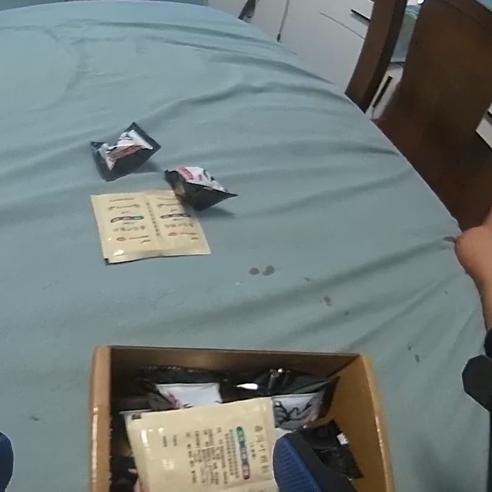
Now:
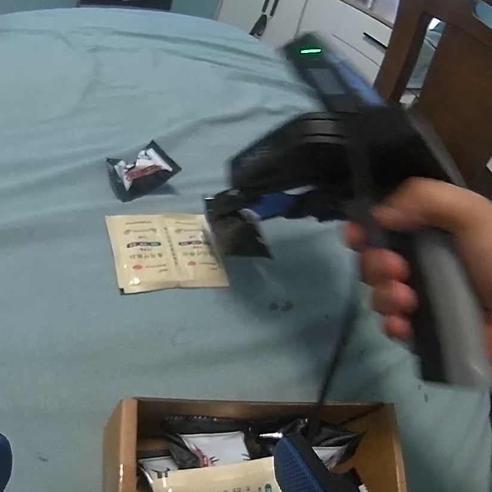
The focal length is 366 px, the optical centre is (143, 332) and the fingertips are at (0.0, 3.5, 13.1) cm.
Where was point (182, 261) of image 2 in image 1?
[164, 232]
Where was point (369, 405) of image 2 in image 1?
[345, 355]
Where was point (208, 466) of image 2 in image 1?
[180, 409]
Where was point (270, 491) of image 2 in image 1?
[243, 434]
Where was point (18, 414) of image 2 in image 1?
[13, 378]
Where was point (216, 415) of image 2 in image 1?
[190, 366]
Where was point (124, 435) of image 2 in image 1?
[97, 379]
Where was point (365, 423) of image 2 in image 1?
[342, 373]
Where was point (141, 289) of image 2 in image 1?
[125, 259]
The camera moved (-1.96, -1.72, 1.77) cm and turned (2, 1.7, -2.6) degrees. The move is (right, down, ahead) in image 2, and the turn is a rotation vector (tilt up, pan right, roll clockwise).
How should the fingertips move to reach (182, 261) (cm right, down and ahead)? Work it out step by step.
Same point in image 1: (164, 232)
Lens distortion: small
Corrected for the turn = (164, 232) rotated by (-2, -1.7, 2.6) degrees = (157, 247)
Parallax in x = 157 − 182 = -25 px
Pixels from centre = 157 − 143 = 14 px
Depth = (focal length × move right − pixels from centre × move ahead) ÷ parallax = (366 × (-1.96) − 14 × 1.77) ÷ (-25) = (-717.36 − 24.78) ÷ (-25) = -742.14 ÷ (-25) = 29.7 cm
Right of the camera = (x − centre x) × depth ÷ focal length = (182 − 143) × 29.7 ÷ 366 = 3.2 cm
Down from the camera = (y − centre y) × depth ÷ focal length = (261 − 332) × 29.7 ÷ 366 = -5.8 cm
Offset = (right, down, depth) − fingertips = (3.2, -5.8, 29.7) − (0.0, 3.5, 13.1) = (3.2, -9.3, 16.6) cm
Between the fingers? no
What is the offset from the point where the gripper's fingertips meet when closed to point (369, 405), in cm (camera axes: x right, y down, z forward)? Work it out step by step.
Same point in image 1: (345, 355)
Lens distortion: too large to triangulate
Depth by eye ≈ 19.8 cm
Right of the camera ≈ 14.4 cm
Down from the camera ≈ 4.6 cm
Offset = (right, down, depth) − fingertips = (14.4, 4.6, 19.8) − (0.0, 3.5, 13.1) = (14.4, 1.1, 6.7) cm
Between the fingers? no
